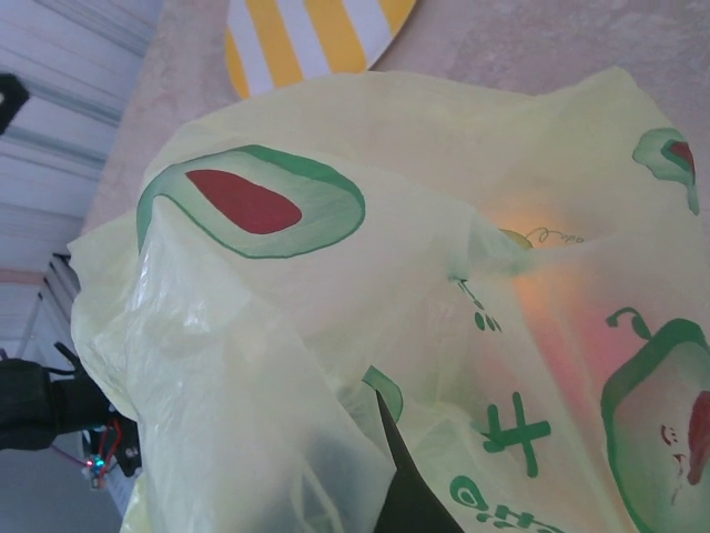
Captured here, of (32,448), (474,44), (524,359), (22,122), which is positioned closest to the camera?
(524,359)

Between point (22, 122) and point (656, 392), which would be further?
point (22, 122)

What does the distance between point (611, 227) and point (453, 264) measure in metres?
0.09

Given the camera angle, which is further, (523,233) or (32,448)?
(32,448)

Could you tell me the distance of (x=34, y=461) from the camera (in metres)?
0.66

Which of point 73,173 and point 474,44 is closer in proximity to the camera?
point 474,44

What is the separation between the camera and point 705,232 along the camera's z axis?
0.23 metres

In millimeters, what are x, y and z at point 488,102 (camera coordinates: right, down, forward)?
(89, -105, 284)

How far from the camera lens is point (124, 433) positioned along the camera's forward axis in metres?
0.50

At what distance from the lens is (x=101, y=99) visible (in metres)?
0.65

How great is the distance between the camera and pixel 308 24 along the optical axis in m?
0.42

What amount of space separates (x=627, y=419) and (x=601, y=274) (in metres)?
0.07

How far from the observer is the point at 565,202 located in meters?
0.26

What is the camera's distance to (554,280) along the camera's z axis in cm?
24.7

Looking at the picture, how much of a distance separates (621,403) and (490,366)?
0.07 metres

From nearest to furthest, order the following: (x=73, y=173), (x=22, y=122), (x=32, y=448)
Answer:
(x=32, y=448), (x=22, y=122), (x=73, y=173)

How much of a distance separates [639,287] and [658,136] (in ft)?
0.28

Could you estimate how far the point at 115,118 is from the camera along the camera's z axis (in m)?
0.68

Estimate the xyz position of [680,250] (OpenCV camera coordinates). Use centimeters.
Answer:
(17.0, -0.7, 22.4)

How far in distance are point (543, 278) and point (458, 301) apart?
5.4 cm

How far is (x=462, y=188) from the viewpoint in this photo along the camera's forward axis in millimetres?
267

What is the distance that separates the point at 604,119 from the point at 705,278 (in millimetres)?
104

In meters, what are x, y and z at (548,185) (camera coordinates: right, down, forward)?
(0.118, -0.047, 0.262)
